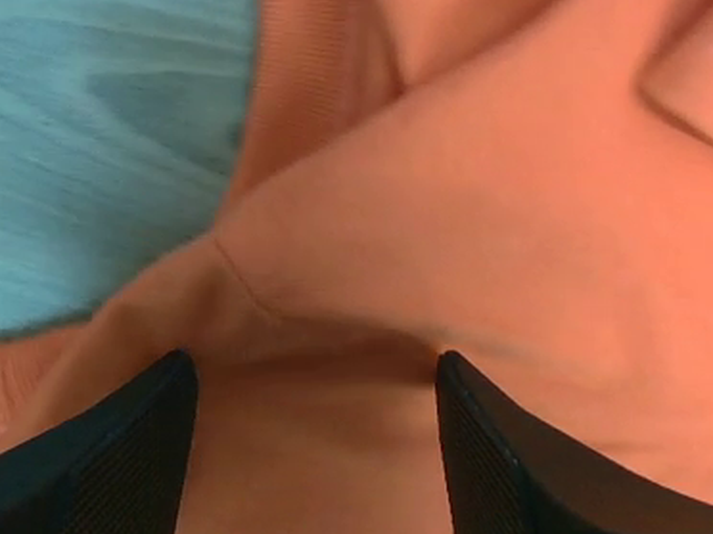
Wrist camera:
Prompt: how much deeper in the frame is pixel (654, 435) than pixel (133, 192)
Report lengths in inches. No need to be exact. Answer in a sentence.
Response: I'd say 1 inch.

Prompt: From where the camera stands, is pixel (100, 311) or pixel (656, 341) closer? Answer in a sentence.
Response: Pretty sure it's pixel (100, 311).

Prompt: Depth of pixel (386, 289) from the viewer? Report lengths in inches. No need to be exact. Answer in a sentence.
Response: Pixel (386, 289) sits about 6 inches away.

Prompt: Let me check the distance from pixel (656, 341) to pixel (654, 435). Report lengths in inches. No need to be exact. Tell me briefly.
Response: Close to 1 inch.

Prompt: Give me the range from the camera to pixel (16, 60). Report lengths in inches. No need to be exact. Answer in a sentence.
Response: That's 5 inches.

Prompt: depth of pixel (554, 221)
Report lengths in inches. No need to be exact. Answer in a sentence.
Response: It's roughly 6 inches from the lens.

